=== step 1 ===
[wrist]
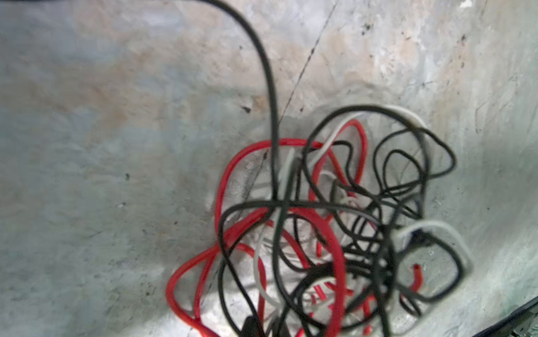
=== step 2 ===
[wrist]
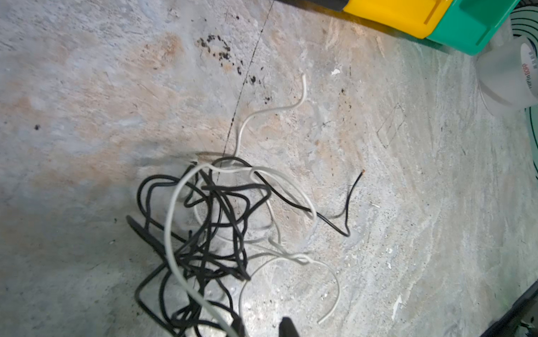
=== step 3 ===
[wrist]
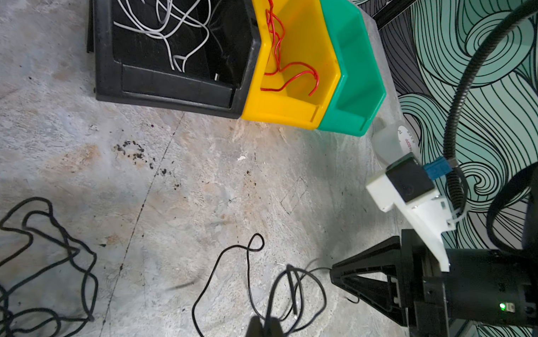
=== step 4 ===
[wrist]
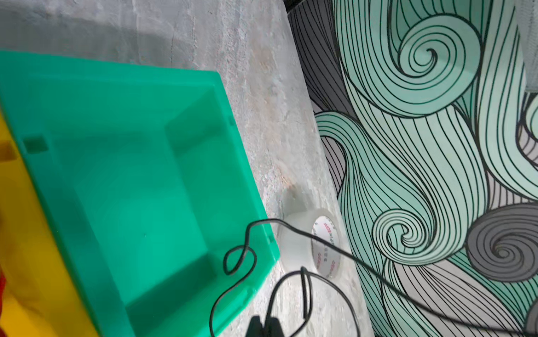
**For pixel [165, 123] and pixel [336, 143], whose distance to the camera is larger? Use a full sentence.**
Of the two, pixel [165, 123] and pixel [336, 143], the farther is pixel [336, 143].

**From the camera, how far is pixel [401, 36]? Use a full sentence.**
The range from the camera to pixel [401, 36] is 43.7 centimeters.

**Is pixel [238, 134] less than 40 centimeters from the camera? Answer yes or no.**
yes

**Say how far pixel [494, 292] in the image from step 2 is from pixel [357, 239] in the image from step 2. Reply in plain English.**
Straight-line distance, pixel [494, 292] in the image from step 2 to pixel [357, 239] in the image from step 2: 28.5 centimeters.

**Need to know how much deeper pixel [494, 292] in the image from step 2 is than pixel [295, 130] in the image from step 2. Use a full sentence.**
Relative to the camera, pixel [494, 292] in the image from step 2 is deeper than pixel [295, 130] in the image from step 2 by 14.2 centimeters.

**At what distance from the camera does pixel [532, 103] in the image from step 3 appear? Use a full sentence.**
From the lens, pixel [532, 103] in the image from step 3 is about 52.5 centimeters away.

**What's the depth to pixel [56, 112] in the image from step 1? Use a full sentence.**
Pixel [56, 112] in the image from step 1 sits 6.8 centimeters from the camera.

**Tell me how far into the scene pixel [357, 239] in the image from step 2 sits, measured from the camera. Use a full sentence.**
By my estimate, pixel [357, 239] in the image from step 2 is 20.0 centimeters from the camera.

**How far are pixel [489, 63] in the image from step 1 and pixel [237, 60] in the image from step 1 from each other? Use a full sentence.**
Measured in 3D, the distance from pixel [489, 63] in the image from step 1 to pixel [237, 60] in the image from step 1 is 18.2 centimeters.

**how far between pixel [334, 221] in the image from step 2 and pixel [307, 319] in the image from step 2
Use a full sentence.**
The distance of pixel [334, 221] in the image from step 2 from pixel [307, 319] in the image from step 2 is about 7.0 centimeters.

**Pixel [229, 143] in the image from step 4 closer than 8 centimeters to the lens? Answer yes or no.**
no

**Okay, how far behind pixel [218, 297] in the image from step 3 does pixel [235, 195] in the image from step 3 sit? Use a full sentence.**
The extra depth of pixel [235, 195] in the image from step 3 over pixel [218, 297] in the image from step 3 is 4.4 centimeters.

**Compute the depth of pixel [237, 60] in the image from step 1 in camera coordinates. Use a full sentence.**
In camera coordinates, pixel [237, 60] in the image from step 1 has a depth of 9.1 centimeters.

